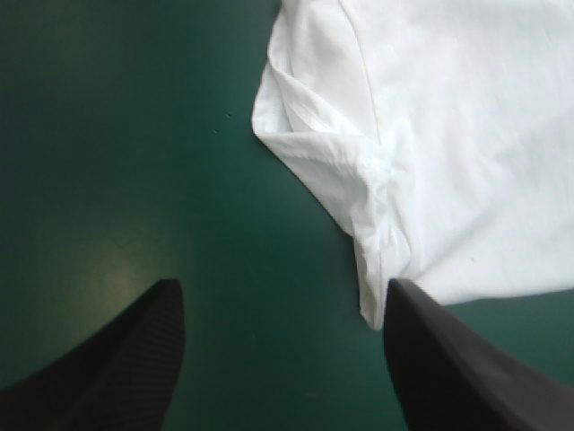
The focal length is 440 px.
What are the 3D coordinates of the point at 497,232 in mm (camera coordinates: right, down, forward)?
(136, 25, 285)

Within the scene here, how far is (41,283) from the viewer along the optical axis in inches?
11.70

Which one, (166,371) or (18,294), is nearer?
(166,371)

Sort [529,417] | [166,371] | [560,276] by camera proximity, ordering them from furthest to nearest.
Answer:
[560,276] → [166,371] → [529,417]

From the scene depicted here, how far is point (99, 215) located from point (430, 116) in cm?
22.7

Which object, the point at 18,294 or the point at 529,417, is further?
the point at 18,294

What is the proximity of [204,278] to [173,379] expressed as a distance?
0.606 feet

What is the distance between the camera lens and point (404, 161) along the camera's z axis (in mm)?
289

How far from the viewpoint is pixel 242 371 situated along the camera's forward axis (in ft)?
0.952

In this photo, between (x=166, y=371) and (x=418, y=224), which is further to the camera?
(x=418, y=224)

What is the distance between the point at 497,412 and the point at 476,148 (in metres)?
0.250

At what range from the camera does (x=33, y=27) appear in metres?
0.301

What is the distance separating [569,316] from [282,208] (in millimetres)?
193

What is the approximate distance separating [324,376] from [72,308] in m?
0.171

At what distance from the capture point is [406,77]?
28.9cm

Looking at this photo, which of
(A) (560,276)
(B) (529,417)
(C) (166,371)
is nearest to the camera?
(B) (529,417)

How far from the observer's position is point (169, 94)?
0.297m

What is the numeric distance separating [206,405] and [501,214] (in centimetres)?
22.6

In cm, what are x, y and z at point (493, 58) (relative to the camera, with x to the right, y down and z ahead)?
(13.4, -8.6, 28.6)

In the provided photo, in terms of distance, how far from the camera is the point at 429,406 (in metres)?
0.090

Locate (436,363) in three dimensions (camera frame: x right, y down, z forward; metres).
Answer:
(0.029, 0.033, 0.086)

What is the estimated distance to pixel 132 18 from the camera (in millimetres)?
298

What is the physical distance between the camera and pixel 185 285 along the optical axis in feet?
0.962
